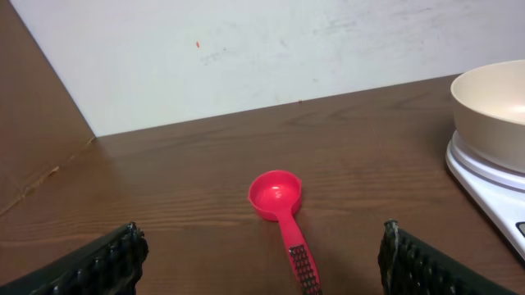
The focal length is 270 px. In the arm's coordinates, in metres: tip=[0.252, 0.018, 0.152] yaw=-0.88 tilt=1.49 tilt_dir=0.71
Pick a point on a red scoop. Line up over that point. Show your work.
Red scoop: at (274, 196)
Going straight down, the gripper lands: below the picture
Error right in the picture ≈ -0.022 m
Error up in the picture ≈ 0.201 m
Picture right, in the arm's axes = (cos(yaw), sin(yaw)) = (cos(-0.88), sin(-0.88)) = (0.637, -0.771)
Picture up, in the arm's axes = (-sin(yaw), cos(yaw)) = (0.771, 0.637)
Move = error right × picture right + error up × picture up = -0.022 × (0.637, -0.771) + 0.201 × (0.771, 0.637) = (0.141, 0.145) m
Target = tip + move = (0.252, 0.018) + (0.141, 0.145) = (0.393, 0.163) m
Length of the move = √(0.141² + 0.145²) = 0.202 m
Lined up before the move (within 0.02 m)? 0.202 ≥ 0.02, so no
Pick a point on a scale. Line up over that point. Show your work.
Scale: at (493, 183)
Going straight down, the gripper lands: below the picture
Error right in the picture ≈ 0.208 m
Error up in the picture ≈ 0.148 m
Picture right, in the arm's axes = (cos(yaw), sin(yaw)) = (cos(-0.88), sin(-0.88)) = (0.637, -0.771)
Picture up, in the arm's axes = (-sin(yaw), cos(yaw)) = (0.771, 0.637)
Move = error right × picture right + error up × picture up = 0.208 × (0.637, -0.771) + 0.148 × (0.771, 0.637) = (0.247, -0.066) m
Target = tip + move = (0.252, 0.018) + (0.247, -0.066) = (0.499, -0.048) m
Length of the move = √(0.247² + (-0.066)²) = 0.256 m
Lined up before the move (within 0.02 m)? 0.256 ≥ 0.02, so no
